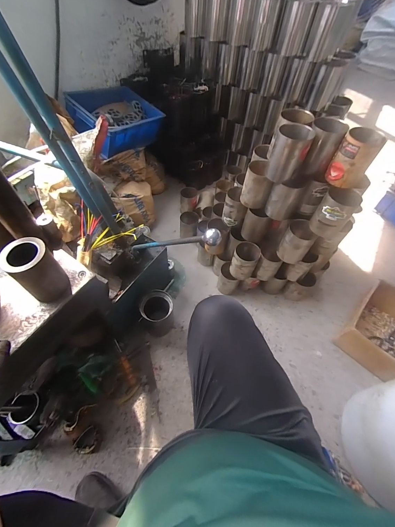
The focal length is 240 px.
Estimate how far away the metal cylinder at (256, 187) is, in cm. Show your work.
Endpoints: (264, 160), (251, 209)
True span ≈ 16.9 cm
Apparent span = √((264 − 251)² + (209 − 160)²) = 51 px
Depth = focal length × true span / apparent span = 240 × 16.9 / 51 = 79.5 cm
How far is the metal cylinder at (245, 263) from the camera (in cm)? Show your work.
Endpoints: (252, 242), (235, 279)
True span ≈ 15.4 cm
Apparent span = √((252 − 235)² + (279 − 242)²) = 41 px
Depth = focal length × true span / apparent span = 240 × 15.4 / 41 = 90.1 cm
